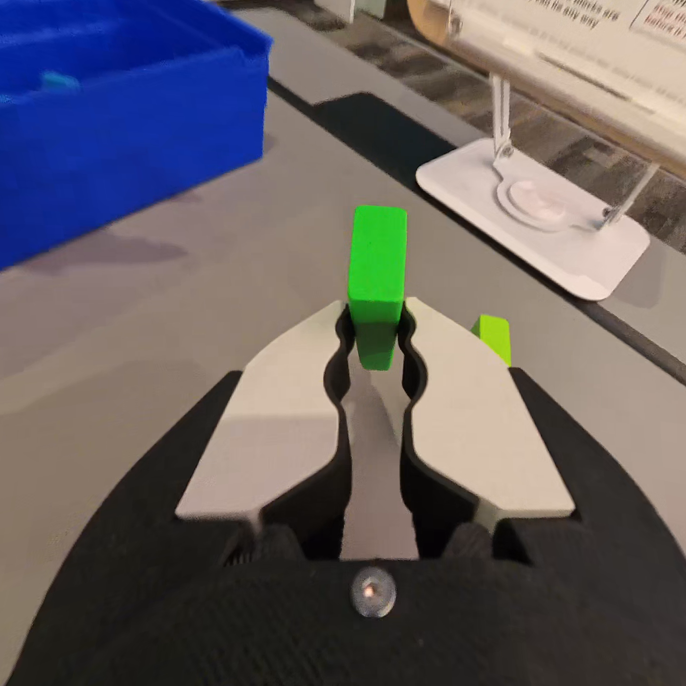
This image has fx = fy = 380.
When you look at this picture and think about how far things are from the camera, which would you say is nearer, the green plank @ [377, 264] or the spot at [92, 21]? Answer in JSON.
=> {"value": "green plank @ [377, 264]"}
distance from the spot at [509, 6] to the spot at [475, 90] in meters? Answer in JSON.
=> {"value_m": 2.62}
Verify: the spot at [475, 90] has smaller depth from the camera than the spot at [25, 618]. Answer in JSON.
=> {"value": false}
From where the camera stands, is the spot at [509, 6] or the spot at [558, 436] closer? Answer in JSON.
=> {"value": "spot at [558, 436]"}
Which is nearer to the camera, would you say: the spot at [682, 211] or the spot at [99, 664]? Answer in JSON.
=> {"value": "spot at [99, 664]"}
How far would I have to move to get from the spot at [25, 618] to the green plank @ [377, 264] in a straight line in meters? Answer in JSON.
=> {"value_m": 0.21}
